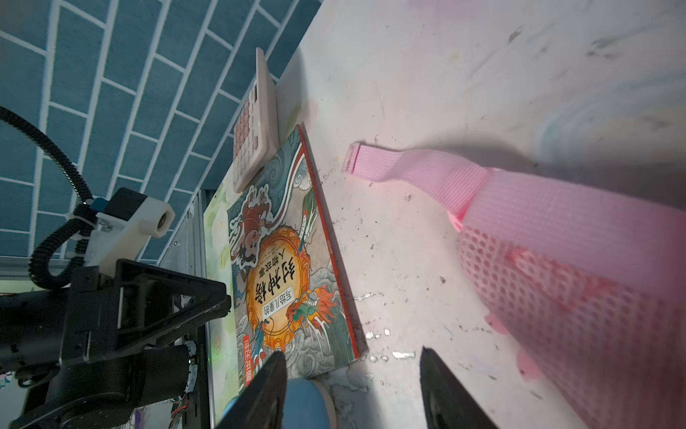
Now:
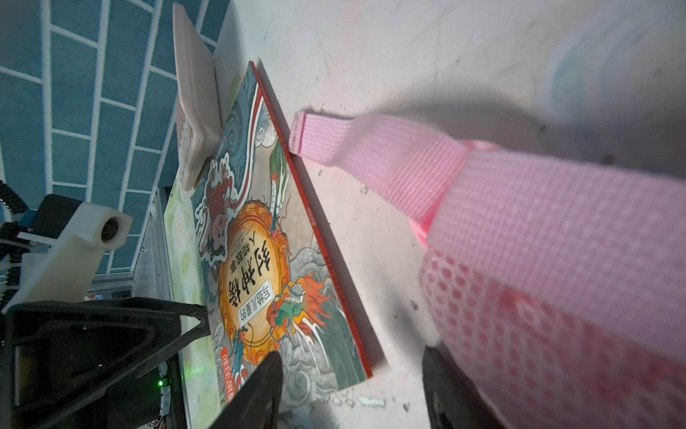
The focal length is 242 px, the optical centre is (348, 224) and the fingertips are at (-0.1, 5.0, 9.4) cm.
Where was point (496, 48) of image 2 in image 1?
[507, 114]
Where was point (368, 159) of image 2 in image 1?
[424, 174]
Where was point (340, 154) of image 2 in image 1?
[394, 173]
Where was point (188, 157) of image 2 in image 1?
[247, 165]
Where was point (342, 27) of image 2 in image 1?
[397, 85]
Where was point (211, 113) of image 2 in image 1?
[273, 132]
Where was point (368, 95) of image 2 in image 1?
[414, 134]
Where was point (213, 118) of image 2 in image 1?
[274, 137]
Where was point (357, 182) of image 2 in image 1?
[411, 188]
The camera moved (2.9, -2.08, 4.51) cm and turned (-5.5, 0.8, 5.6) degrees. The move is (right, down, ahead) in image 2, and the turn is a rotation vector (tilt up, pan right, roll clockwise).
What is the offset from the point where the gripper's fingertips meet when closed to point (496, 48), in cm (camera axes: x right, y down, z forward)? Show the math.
Same point in image 1: (507, 114)
Lens distortion: small
With the camera's turn undone = (507, 114) rotated by (5.5, -0.8, -5.6) degrees = (497, 70)
Disparity in y = 70 - 48 = 22 px
Pixels from centre = 70 - 224 = -154 px
Depth = (focal length · move down - pixels from centre · move ahead) / disparity = (242 · (-2.08) - (-154) · 4.51) / 22 = (-503.36 - (-694.54)) / 22 = 191.18 / 22 = 8.7 cm
Right of the camera ≈ 5.3 cm
Down from the camera ≈ -6.0 cm
From the fingertips = (right, down, depth) - fingertips = (5.3, -6.0, 8.7) - (-0.1, 5.0, 9.4) = (5.4, -11.0, -0.7) cm
Between the fingers? no
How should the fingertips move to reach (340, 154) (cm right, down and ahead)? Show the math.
Same point in image 1: (394, 173)
Lens distortion: small
With the camera's turn undone = (394, 173) rotated by (5.5, -0.8, -5.6) degrees = (385, 144)
Disparity in x = 385 - 340 = 45 px
Pixels from centre = 385 - 348 = 37 px
Depth = (focal length · move right - pixels from centre · move ahead) / disparity = (242 · 2.9 - 37 · 4.51) / 45 = (701.8 - 166.87) / 45 = 534.93 / 45 = 11.9 cm
Right of the camera ≈ -0.4 cm
Down from the camera ≈ -3.2 cm
From the fingertips = (right, down, depth) - fingertips = (-0.4, -3.2, 11.9) - (-0.1, 5.0, 9.4) = (-0.3, -8.2, 2.5) cm
Between the fingers? no
